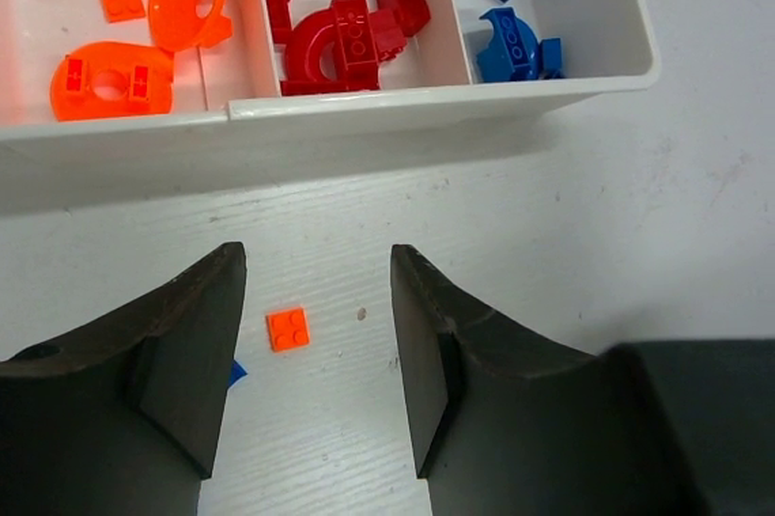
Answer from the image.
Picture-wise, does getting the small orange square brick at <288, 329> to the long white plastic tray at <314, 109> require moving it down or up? up
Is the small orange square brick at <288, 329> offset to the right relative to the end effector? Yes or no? no
